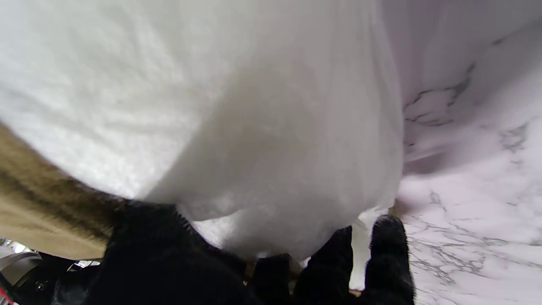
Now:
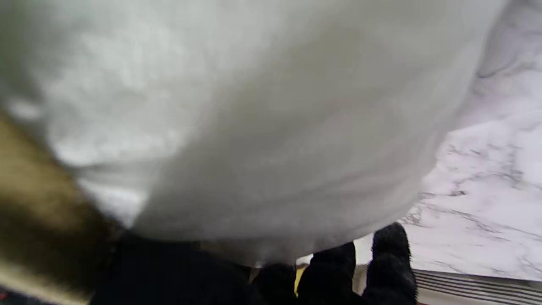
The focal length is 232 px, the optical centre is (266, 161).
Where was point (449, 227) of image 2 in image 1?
[520, 281]
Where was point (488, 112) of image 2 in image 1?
out of view
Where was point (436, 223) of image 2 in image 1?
[502, 275]
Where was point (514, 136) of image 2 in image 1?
out of view
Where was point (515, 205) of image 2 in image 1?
out of view
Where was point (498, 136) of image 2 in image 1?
out of view
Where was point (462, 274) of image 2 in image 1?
out of view
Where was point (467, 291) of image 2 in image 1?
out of view
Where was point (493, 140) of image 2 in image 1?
out of view
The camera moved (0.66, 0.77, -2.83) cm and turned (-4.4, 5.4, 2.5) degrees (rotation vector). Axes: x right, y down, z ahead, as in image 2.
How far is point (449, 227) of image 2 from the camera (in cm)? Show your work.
In image 1: (520, 281)
Lens distortion: too large to triangulate
Depth by eye ≈ 26.4 cm
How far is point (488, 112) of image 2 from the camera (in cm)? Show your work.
In image 1: out of view, so can't triangulate
Depth by eye ≈ 13.3 cm
